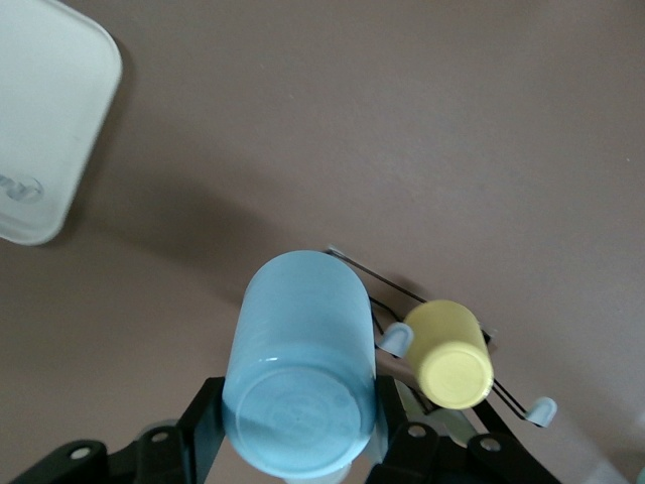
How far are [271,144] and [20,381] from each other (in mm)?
376

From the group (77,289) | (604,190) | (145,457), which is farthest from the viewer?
(604,190)

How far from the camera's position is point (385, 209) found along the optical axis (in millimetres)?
426

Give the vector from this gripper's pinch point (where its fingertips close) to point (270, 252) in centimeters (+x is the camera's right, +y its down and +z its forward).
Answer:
(-4.9, -5.6, 25.8)

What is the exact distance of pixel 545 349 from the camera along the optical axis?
1.646 feet

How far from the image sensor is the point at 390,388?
0.473 feet

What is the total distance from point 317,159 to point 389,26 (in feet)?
0.475

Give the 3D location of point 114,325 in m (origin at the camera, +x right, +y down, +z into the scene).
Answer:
(-0.229, 0.085, 0.421)

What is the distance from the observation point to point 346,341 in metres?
0.145

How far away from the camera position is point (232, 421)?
0.137 meters

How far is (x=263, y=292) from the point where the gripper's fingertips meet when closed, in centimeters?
4.7

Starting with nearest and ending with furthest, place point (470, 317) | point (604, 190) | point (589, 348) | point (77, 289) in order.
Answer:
1. point (470, 317)
2. point (77, 289)
3. point (604, 190)
4. point (589, 348)

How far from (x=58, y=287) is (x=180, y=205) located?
15.5 centimetres

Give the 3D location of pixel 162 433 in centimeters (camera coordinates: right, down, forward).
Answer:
(-4.8, 5.5, 11.4)

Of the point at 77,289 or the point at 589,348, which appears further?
the point at 589,348

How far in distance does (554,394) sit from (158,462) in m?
0.569

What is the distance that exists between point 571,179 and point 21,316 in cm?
62.0

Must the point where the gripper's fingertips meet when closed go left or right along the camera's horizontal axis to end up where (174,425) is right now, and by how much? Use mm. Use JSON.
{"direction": "left", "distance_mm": 36}

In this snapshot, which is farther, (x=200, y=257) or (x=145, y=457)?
(x=200, y=257)

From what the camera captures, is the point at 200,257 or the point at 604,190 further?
the point at 604,190

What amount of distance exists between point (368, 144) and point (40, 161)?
0.318m

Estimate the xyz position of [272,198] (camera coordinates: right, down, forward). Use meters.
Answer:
(-0.055, -0.050, 0.407)

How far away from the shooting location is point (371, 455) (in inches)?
7.49

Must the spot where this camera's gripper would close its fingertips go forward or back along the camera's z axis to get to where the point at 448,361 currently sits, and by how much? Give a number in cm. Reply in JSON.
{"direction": "forward", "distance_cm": 15.6}

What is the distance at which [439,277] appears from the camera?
45.6cm

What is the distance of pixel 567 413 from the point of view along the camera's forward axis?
1.752 ft

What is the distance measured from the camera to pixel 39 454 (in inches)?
17.69
